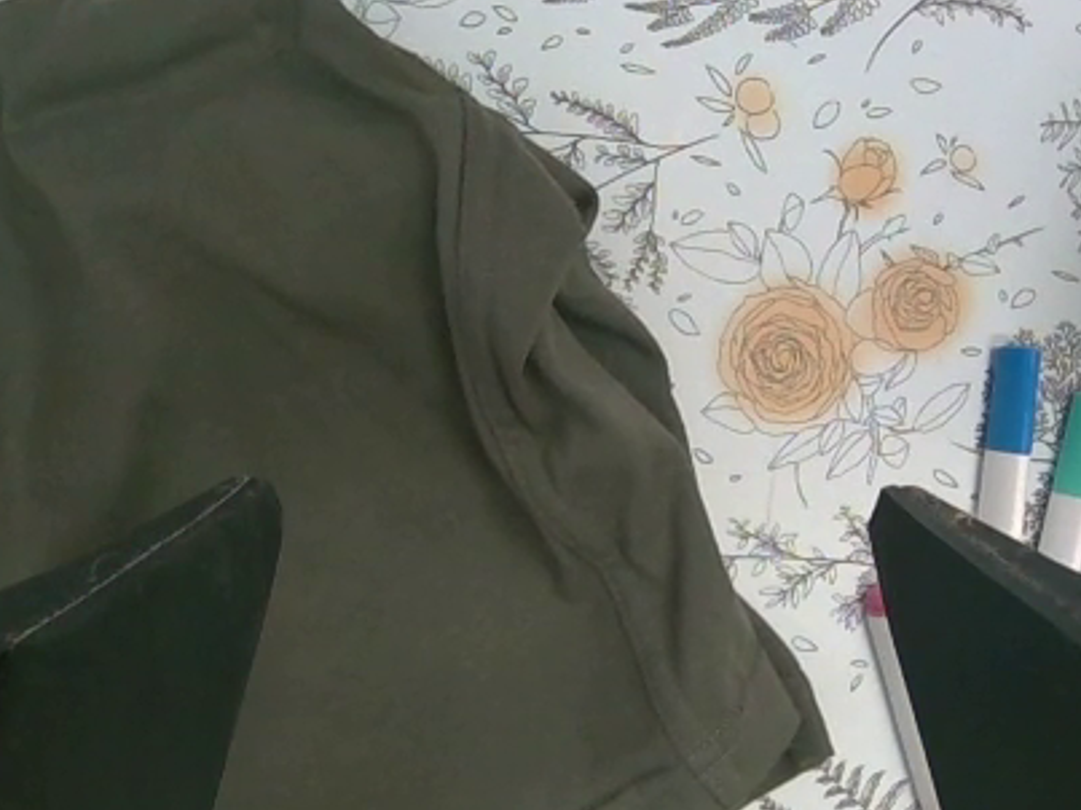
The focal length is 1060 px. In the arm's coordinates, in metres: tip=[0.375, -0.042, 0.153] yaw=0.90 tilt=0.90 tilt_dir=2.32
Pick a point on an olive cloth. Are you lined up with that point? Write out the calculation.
Olive cloth: at (148, 344)
Spot straight below the gripper: (500, 458)
Gap right in the picture ≈ -0.078 m
Gap up in the picture ≈ 0.026 m
Picture right, in the arm's axes = (cos(yaw), sin(yaw)) = (cos(0.90), sin(0.90)) = (0.622, 0.783)
Picture up, in the arm's axes = (-sin(yaw), cos(yaw)) = (-0.783, 0.622)
Move = gap right × picture right + gap up × picture up = -0.078 × (0.622, 0.783) + 0.026 × (-0.783, 0.622) = (-0.069, -0.045) m
Target = tip + move = (0.375, -0.042) + (-0.069, -0.045) = (0.306, -0.087) m
Length of the move = √((-0.069)² + (-0.045)²) = 0.082 m
Lined up (within 0.02 m)? 0.082 ≥ 0.02, so no
